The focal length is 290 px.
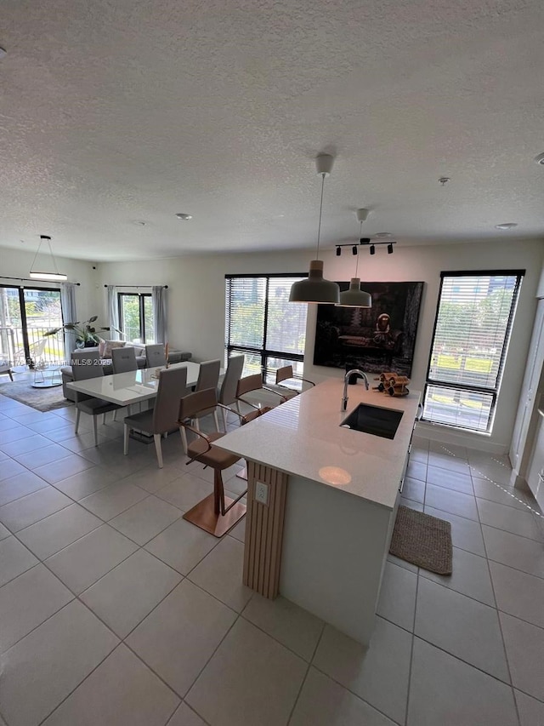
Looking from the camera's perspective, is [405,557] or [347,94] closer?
[347,94]

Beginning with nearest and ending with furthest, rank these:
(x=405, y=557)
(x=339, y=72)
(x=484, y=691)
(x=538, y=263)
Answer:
(x=339, y=72) → (x=484, y=691) → (x=405, y=557) → (x=538, y=263)

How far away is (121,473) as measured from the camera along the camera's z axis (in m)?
2.89

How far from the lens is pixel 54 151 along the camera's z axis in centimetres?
180

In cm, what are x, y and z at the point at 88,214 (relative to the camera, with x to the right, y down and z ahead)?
(-199, -161, 312)

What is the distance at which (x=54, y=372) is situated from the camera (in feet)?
21.0

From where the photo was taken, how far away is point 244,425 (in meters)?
2.10

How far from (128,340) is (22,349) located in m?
2.11

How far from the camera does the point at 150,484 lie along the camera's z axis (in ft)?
8.99

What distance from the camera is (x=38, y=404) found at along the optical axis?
4586 mm

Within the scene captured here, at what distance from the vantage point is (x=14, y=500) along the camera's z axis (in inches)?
95.7

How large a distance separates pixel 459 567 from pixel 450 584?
0.20m

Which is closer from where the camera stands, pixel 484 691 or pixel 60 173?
pixel 484 691

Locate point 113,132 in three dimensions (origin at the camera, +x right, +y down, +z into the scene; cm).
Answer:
(-86, -125, 156)

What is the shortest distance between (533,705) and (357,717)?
82 cm

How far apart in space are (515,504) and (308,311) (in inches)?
132

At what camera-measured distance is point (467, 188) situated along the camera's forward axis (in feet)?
6.60

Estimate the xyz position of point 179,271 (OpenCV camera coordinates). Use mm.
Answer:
(-1889, -1880, 5879)

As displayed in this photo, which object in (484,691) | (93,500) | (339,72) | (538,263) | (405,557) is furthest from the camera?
(538,263)

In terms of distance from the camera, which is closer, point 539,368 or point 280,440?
point 280,440

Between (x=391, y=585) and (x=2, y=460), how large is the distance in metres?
3.79

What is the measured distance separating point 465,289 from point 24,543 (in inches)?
195

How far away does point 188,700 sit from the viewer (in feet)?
4.13
